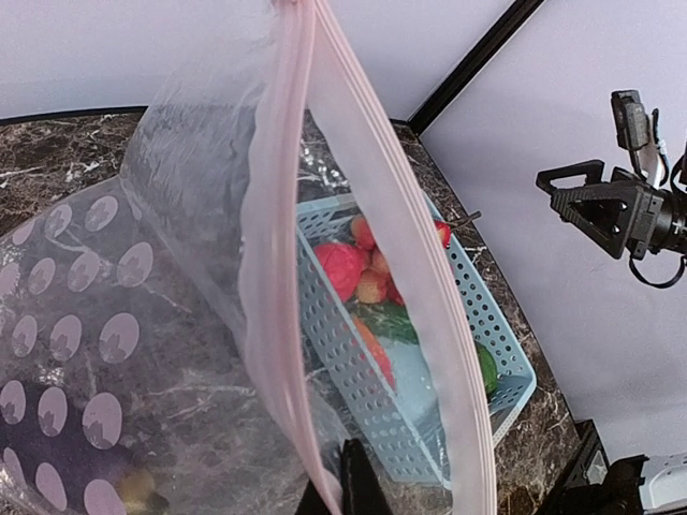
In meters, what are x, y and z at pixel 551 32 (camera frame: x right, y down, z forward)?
(0.399, -0.415, 0.506)

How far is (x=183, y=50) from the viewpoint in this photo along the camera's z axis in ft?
1.27

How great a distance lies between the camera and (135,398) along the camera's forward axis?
0.825ft

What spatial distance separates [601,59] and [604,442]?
2.336ft

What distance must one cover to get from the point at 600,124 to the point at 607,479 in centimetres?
55.3

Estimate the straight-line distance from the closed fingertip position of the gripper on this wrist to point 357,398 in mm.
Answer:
229

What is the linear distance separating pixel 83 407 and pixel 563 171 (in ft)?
1.64

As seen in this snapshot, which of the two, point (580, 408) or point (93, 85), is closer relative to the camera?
point (93, 85)

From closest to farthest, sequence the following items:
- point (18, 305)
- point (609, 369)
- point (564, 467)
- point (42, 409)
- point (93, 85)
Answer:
1. point (42, 409)
2. point (18, 305)
3. point (93, 85)
4. point (564, 467)
5. point (609, 369)

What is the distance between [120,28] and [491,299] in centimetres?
54.1

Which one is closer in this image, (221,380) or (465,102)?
(221,380)

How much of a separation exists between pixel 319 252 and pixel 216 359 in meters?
0.14

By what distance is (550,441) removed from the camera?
0.47 meters

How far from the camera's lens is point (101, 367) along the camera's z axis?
0.825 ft

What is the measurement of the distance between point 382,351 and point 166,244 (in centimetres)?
22.8

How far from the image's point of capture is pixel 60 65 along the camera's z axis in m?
0.31

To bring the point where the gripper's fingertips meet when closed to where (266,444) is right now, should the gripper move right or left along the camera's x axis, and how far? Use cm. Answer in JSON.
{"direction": "left", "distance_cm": 5.7}

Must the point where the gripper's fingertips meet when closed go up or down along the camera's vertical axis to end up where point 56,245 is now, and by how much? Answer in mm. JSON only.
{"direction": "up", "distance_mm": 67}

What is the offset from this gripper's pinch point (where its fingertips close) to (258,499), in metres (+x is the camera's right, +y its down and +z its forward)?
(-0.063, 0.138, 0.154)

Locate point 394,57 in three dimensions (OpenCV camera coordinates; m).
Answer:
(0.104, -0.347, 0.565)

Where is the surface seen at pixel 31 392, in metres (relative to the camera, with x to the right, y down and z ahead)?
(-0.241, 0.106, 0.211)

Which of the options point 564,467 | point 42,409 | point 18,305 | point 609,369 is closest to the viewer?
point 42,409

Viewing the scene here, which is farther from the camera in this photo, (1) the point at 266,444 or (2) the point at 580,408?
(2) the point at 580,408

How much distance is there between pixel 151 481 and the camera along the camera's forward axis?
0.22m

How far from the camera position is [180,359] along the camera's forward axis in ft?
0.91

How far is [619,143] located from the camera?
27.0cm

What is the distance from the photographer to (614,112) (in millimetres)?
264
